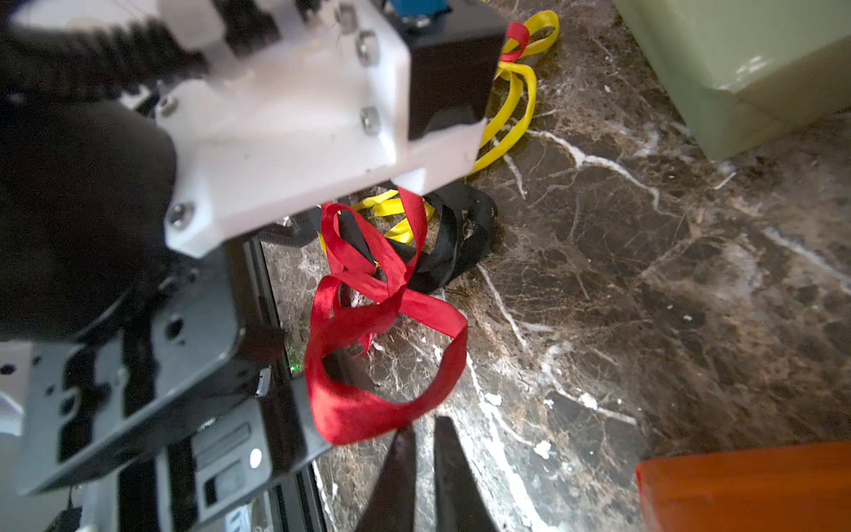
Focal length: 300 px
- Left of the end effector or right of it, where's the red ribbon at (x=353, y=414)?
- left
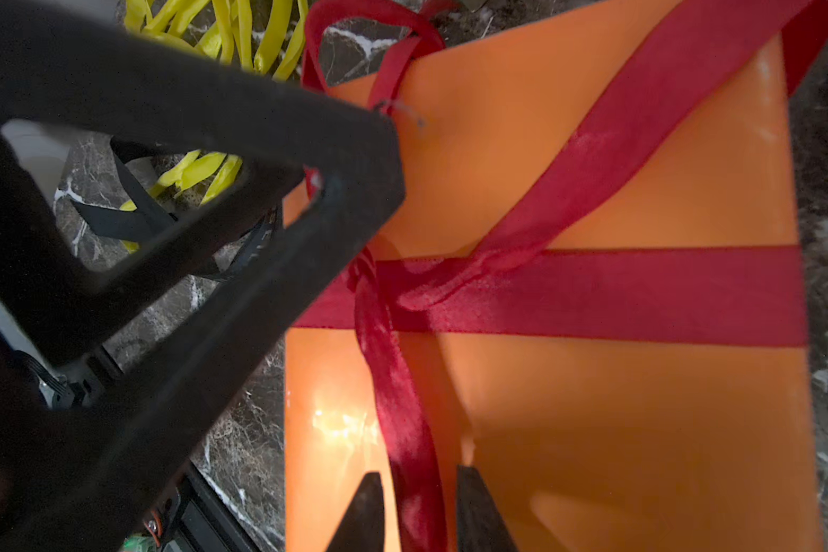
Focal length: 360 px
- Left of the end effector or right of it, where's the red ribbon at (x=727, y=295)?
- right
